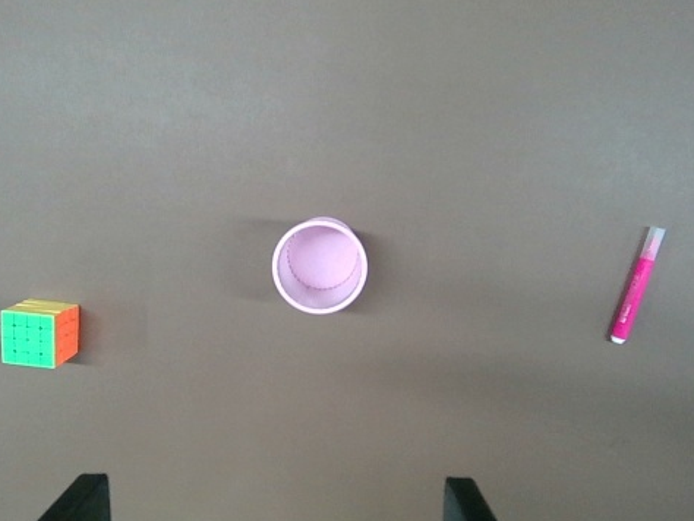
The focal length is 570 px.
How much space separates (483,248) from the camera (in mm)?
639

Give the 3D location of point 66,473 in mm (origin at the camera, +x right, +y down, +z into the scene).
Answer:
(-349, 265, 668)

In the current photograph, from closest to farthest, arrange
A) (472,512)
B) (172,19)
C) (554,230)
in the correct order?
(472,512), (172,19), (554,230)

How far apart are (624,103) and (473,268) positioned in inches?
9.03

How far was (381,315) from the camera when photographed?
0.647m

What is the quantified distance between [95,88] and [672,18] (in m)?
0.602

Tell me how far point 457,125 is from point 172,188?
316 millimetres

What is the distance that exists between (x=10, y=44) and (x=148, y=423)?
0.449m

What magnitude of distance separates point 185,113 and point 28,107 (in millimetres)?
173

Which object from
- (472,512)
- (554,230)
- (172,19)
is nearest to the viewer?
(472,512)

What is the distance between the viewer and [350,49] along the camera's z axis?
0.606 meters

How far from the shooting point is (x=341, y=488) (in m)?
0.677

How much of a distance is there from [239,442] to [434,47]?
49.5 cm

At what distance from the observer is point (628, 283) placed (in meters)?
0.647

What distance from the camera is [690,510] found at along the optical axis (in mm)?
688

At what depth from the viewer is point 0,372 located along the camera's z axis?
648mm

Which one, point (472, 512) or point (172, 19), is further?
point (172, 19)

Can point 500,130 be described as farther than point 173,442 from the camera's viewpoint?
No

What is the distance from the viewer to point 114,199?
623mm

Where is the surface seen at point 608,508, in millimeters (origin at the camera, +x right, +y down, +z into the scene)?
(318, 302, 686)

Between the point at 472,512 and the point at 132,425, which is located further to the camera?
the point at 132,425

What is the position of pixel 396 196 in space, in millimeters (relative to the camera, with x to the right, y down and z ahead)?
(53, -68, 629)

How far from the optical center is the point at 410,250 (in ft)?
2.091
